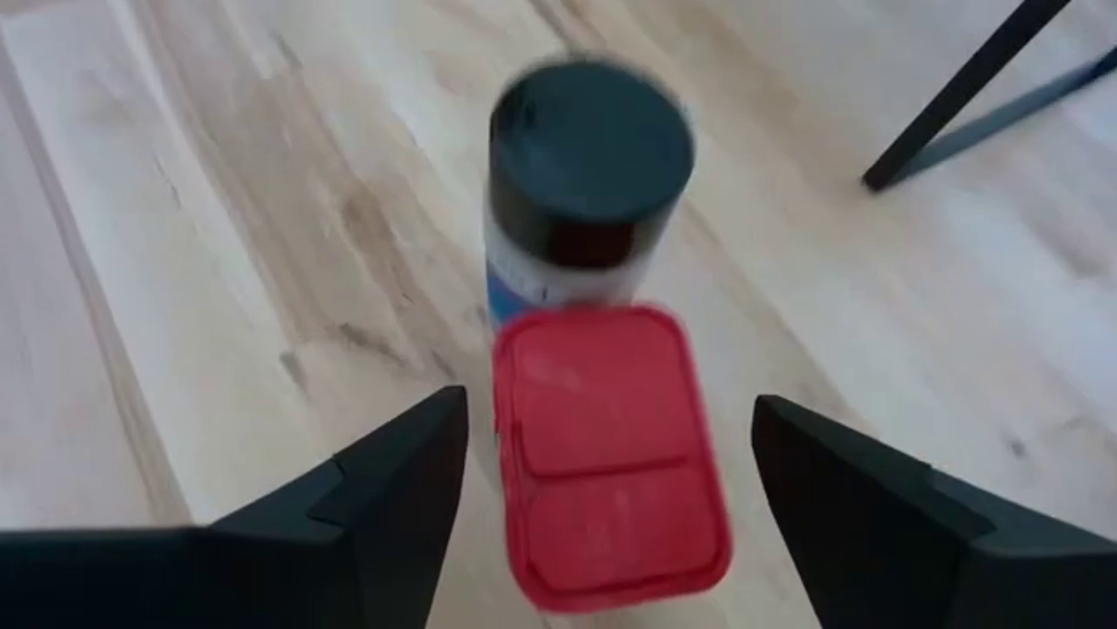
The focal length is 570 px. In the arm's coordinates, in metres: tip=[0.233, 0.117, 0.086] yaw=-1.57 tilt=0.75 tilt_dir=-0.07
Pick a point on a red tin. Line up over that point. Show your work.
Red tin: pixel (611, 444)
Going straight down, the gripper lands at: (608, 423)
Error right in the picture ≈ 0.001 m
Error up in the picture ≈ -0.004 m
Picture right, in the arm's axes = (cos(yaw), sin(yaw)) = (cos(-1.57), sin(-1.57)) = (0.001, -1.000)
Picture up, in the arm's axes = (-sin(yaw), cos(yaw)) = (1.000, 0.001)
Move = error right × picture right + error up × picture up = 0.001 × (0.001, -1.000) + (-0.004) × (1.000, 0.001) = (-0.004, -0.001) m
Goal = tip + move = (0.233, 0.117) + (-0.004, -0.001) = (0.229, 0.116) m
Distance to move = √((-0.004)² + (-0.001)²) = 0.004 m
Lined up to begin with (within 0.02 m)? 0.004 < 0.02, so yes
